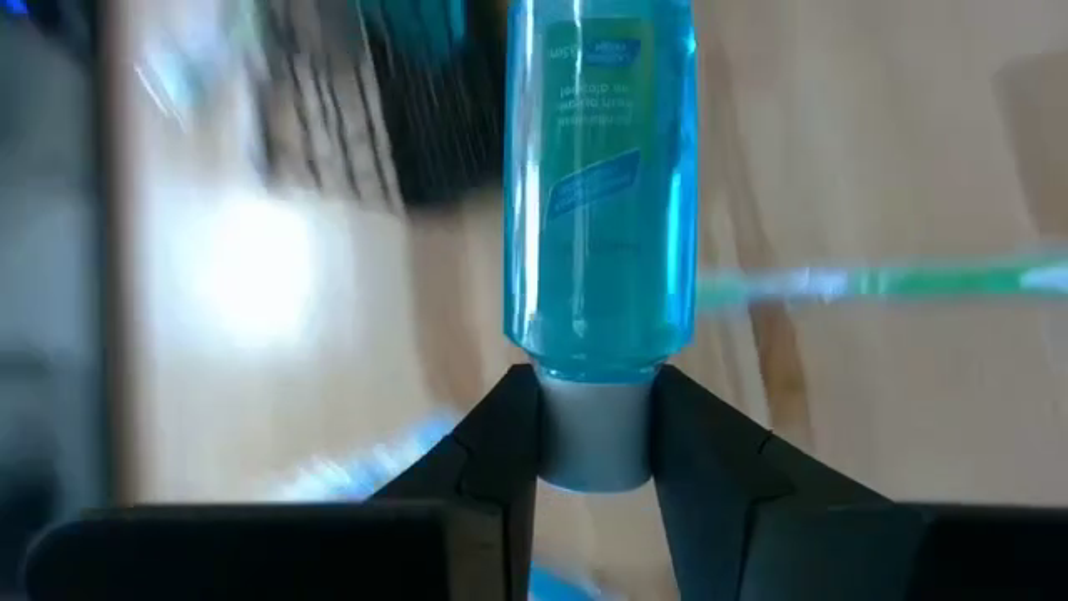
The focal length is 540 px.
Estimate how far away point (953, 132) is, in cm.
19.3
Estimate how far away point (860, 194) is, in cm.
20.6
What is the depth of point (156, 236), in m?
0.440
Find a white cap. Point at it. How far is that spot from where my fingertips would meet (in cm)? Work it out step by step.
Where the fingertips would meet: pixel (587, 400), depth: about 11.0 cm
White cap: pixel (594, 414), depth: about 9.2 cm
Forward = object depth - fingertip depth = 9.2 - 11.0 = -1.8 cm
Right of the fingertips: about 0.0 cm
Down from the fingertips: about -0.1 cm
Distance = sqrt(forward^2 + right^2 + down^2) = sqrt((-1.8)^2 + 0.0^2 + (-0.1)^2) = 1.8 cm
